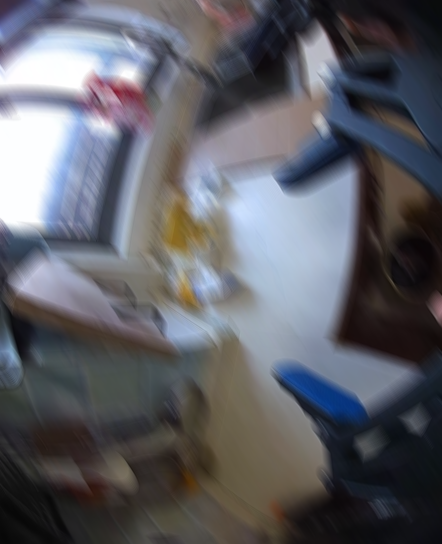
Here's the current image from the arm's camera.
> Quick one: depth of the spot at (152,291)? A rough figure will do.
Around 63cm.
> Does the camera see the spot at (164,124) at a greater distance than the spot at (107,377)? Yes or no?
Yes.
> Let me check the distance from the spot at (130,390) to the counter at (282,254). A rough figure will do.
Somewhere around 36cm.
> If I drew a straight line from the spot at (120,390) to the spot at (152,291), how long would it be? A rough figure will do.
I get 36cm.
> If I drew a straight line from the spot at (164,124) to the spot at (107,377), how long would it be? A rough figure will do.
Roughly 78cm.
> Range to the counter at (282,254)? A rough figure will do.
I'd estimate 34cm.
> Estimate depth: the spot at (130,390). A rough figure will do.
It's 31cm away.
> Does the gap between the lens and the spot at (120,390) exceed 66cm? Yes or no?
No.
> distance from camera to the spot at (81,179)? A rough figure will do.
Estimated at 63cm.
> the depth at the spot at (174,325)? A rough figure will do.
It's about 46cm away.
